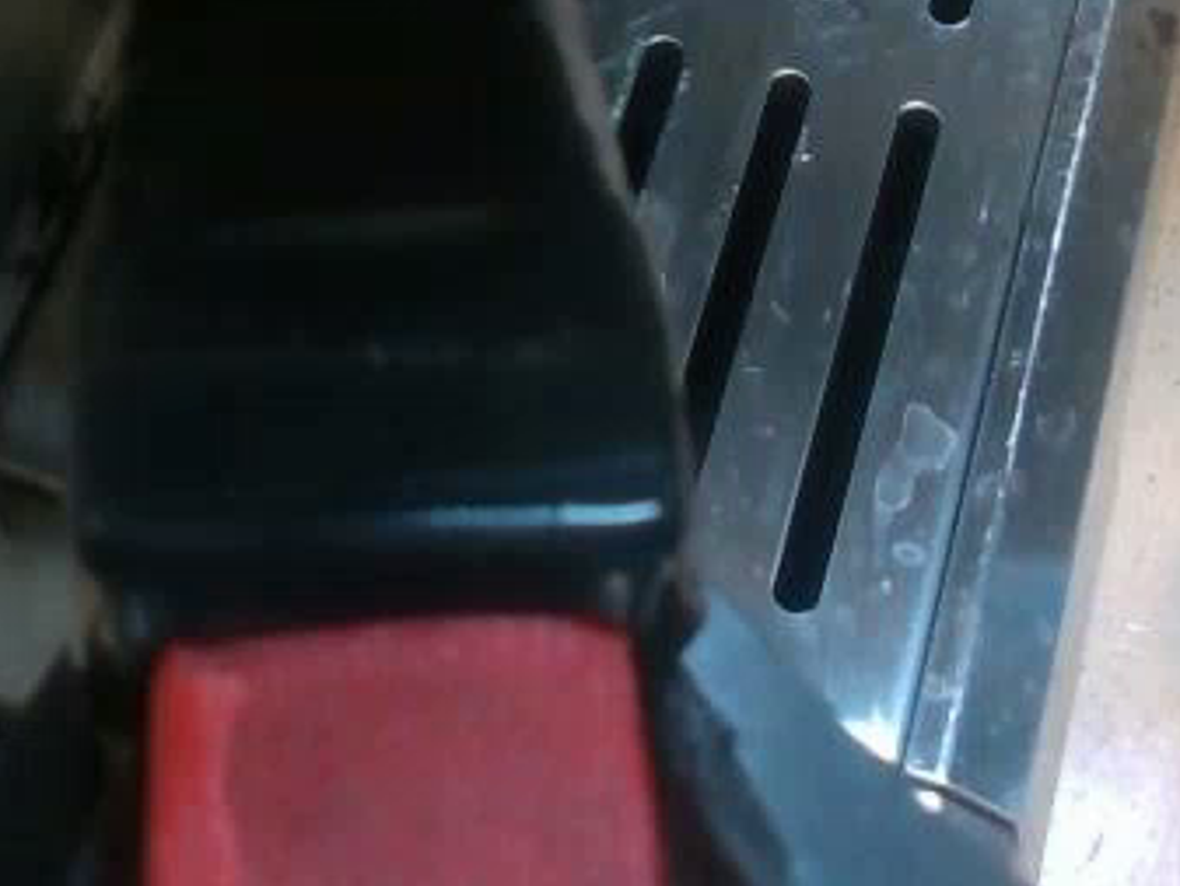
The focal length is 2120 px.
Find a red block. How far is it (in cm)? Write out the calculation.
Pixel: (397, 810)
Endpoints: (148, 822), (656, 822)
Span in pixels = 656 - 148 = 508 px
Physical span ≈ 2.0 cm
Depth = focal length × physical span / span in pixels = 2120 × 2.0 / 508 = 8.3 cm
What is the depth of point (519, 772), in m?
0.082
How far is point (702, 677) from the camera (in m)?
0.097
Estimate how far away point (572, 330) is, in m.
0.089
